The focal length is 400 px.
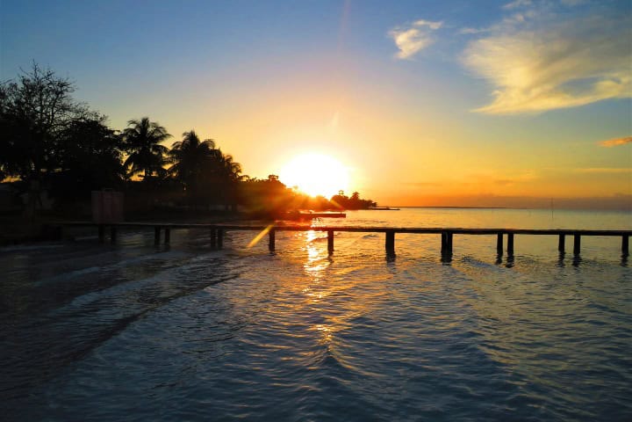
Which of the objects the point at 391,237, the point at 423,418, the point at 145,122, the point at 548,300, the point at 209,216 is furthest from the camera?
the point at 209,216

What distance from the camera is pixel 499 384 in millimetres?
5695

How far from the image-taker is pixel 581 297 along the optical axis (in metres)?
12.0

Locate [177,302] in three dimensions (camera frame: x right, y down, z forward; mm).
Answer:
(-3539, 2348, 10289)

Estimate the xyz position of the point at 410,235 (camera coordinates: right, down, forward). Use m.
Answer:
(9.91, 2.54, 42.22)

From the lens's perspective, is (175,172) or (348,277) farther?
(175,172)

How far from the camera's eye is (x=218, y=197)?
66.6 meters

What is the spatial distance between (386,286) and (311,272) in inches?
149

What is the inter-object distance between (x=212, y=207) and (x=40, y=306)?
64.7 metres

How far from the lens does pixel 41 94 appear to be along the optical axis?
2884 centimetres

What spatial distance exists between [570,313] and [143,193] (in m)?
48.7

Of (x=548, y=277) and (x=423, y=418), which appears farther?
(x=548, y=277)

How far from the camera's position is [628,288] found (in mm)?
13859

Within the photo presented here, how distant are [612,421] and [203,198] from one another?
6306 cm

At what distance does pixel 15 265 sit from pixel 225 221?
36.8m

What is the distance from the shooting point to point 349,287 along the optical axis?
13.0 meters

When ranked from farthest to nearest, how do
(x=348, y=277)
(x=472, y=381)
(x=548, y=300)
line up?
(x=348, y=277) > (x=548, y=300) > (x=472, y=381)

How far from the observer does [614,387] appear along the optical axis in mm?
5711

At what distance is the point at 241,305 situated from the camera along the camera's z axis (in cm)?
1013

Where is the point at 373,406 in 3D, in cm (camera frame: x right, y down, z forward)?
(72, 245, 504)

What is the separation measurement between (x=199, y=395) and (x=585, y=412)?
4.87 meters

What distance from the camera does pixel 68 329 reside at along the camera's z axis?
25.6 ft

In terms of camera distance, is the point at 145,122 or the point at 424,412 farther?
the point at 145,122
